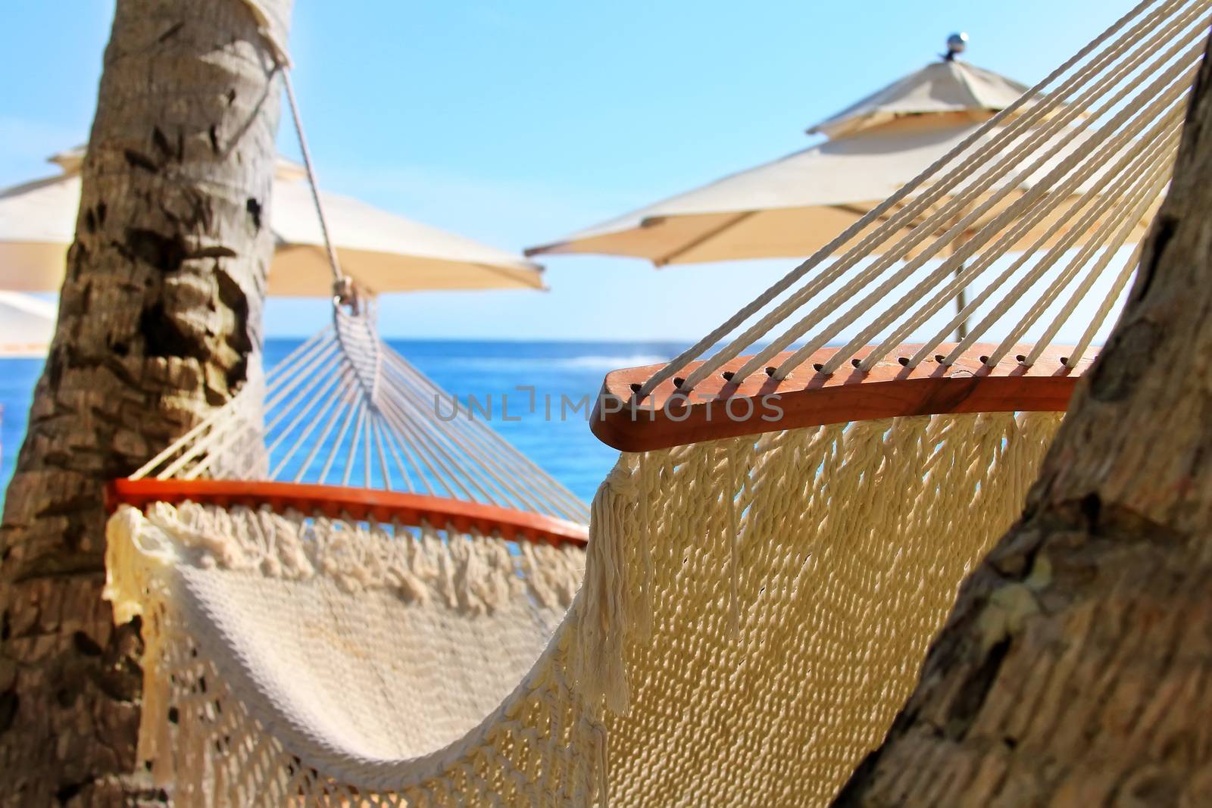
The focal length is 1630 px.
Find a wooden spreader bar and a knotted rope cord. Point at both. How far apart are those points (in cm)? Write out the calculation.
Wooden spreader bar: at (827, 394), depth ≈ 246.7 cm
Knotted rope cord: at (985, 232), depth ≈ 250.5 cm
Gap in the image plane ≈ 35.2 cm
Depth gap = 250.5 - 246.7 = 3.8 cm
Straight-line distance = √(gap in the image plane² + depth gap²) = √(35.2² + 3.8²) = 35.4 cm
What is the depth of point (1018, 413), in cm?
261.6
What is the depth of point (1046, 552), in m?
1.95
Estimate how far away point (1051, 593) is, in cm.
193.6
